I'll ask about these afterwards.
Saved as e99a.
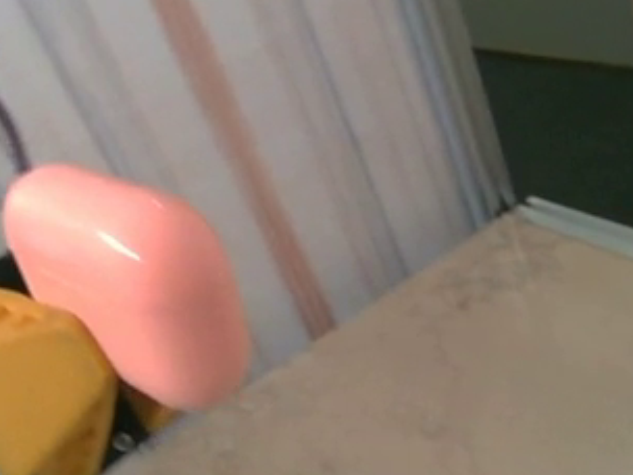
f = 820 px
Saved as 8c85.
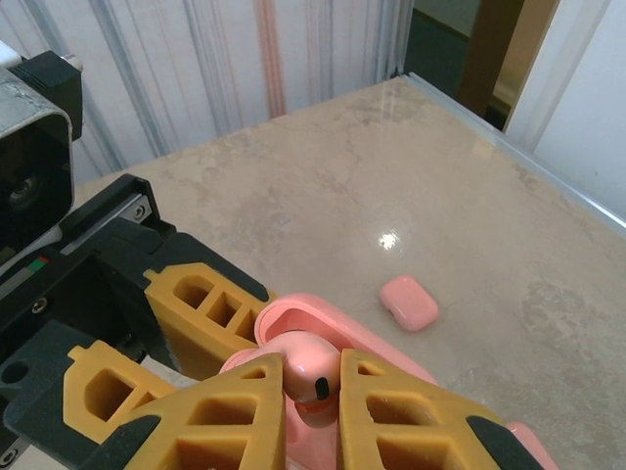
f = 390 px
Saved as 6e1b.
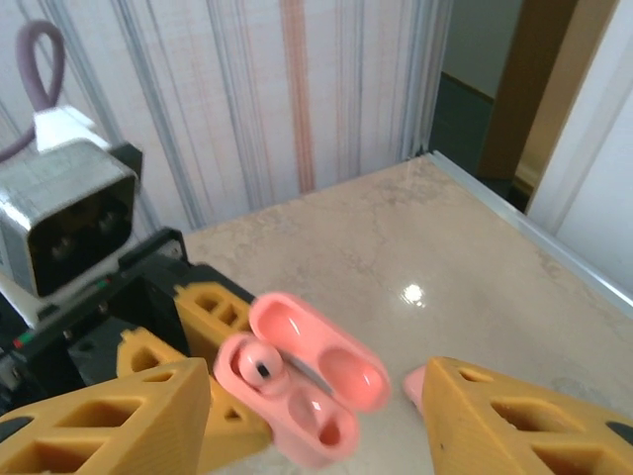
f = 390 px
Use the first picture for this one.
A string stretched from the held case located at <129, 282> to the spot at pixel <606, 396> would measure 56cm.
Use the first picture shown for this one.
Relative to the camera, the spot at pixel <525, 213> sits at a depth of 90cm.
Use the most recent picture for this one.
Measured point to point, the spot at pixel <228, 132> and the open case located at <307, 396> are 57cm apart.
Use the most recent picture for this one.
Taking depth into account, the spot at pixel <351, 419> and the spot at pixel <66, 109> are 16cm apart.
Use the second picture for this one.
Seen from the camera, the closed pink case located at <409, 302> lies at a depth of 40cm.
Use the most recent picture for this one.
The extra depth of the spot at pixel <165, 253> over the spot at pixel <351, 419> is 5cm.
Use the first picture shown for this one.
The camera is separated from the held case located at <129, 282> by 14cm.
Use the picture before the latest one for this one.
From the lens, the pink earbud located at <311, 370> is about 8cm away.
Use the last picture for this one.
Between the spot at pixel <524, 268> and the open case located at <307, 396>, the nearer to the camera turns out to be the open case located at <307, 396>.
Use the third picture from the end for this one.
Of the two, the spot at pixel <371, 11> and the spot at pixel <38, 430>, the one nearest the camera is the spot at pixel <38, 430>.
